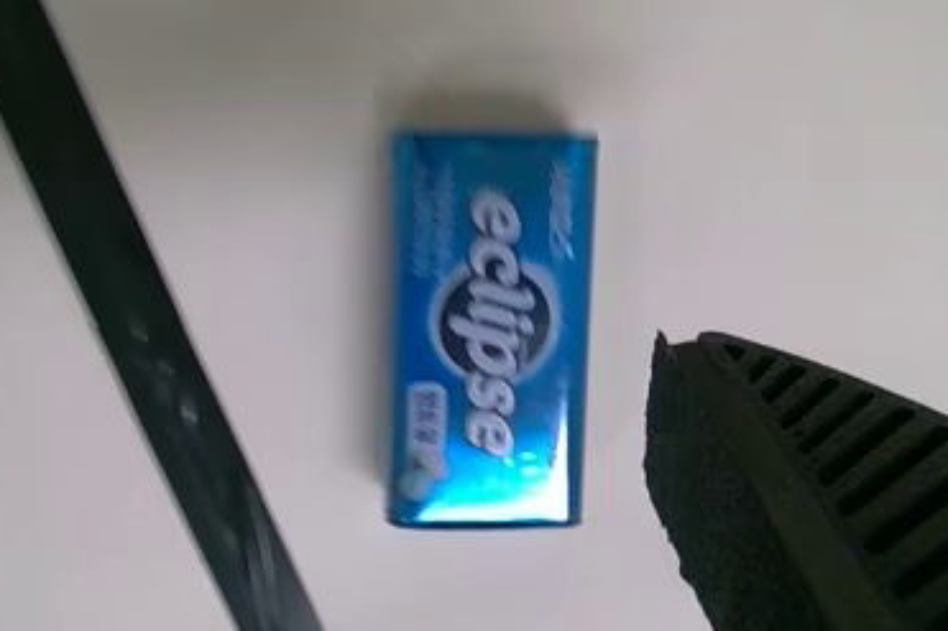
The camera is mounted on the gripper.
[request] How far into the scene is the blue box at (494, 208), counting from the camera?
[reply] 7.5 in
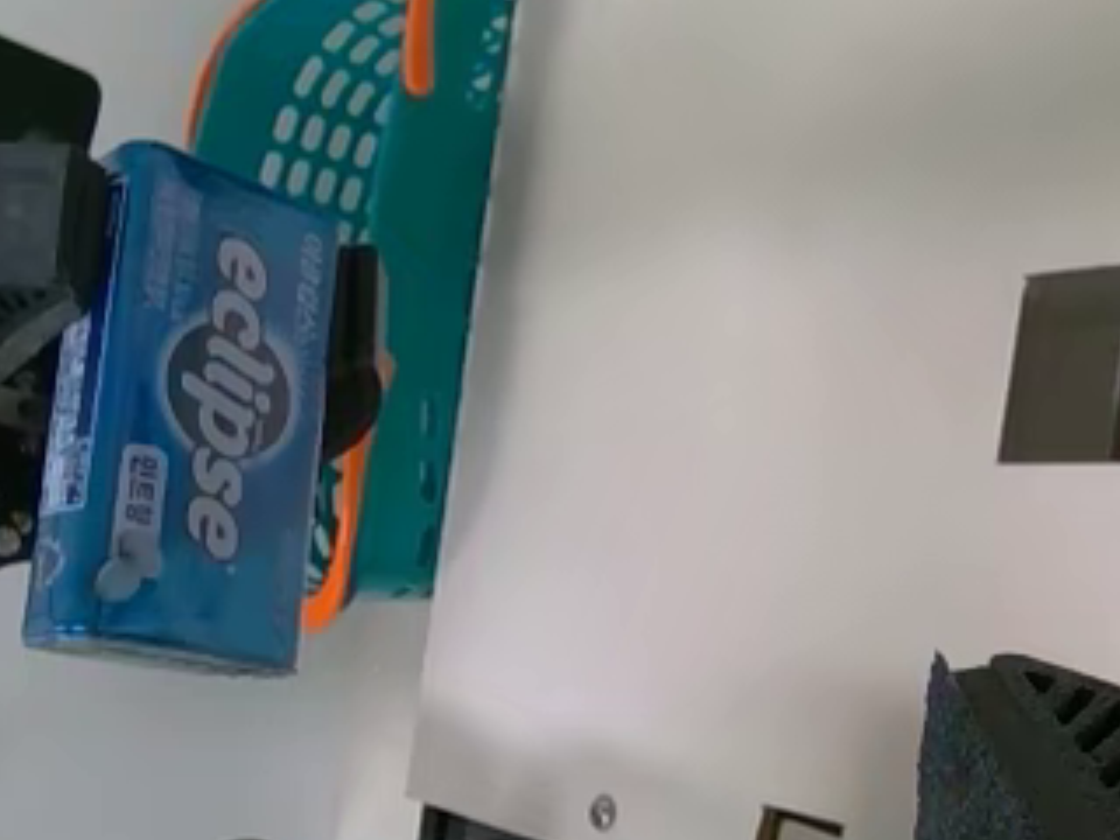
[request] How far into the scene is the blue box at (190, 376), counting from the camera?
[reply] 8.2 in
